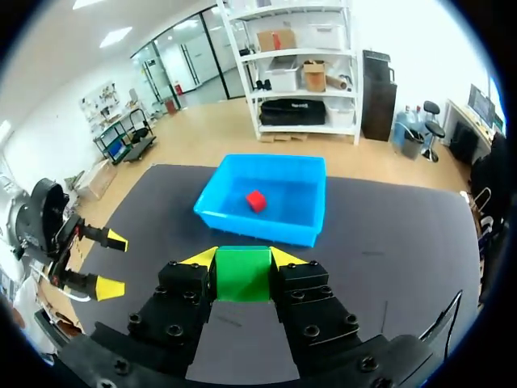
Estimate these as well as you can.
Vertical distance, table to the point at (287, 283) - 8 in
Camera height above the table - 11 in
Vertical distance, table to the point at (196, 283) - 9 in
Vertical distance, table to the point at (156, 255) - 0 in
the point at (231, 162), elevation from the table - 2 in
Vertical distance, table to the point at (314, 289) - 8 in
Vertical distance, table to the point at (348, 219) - 0 in
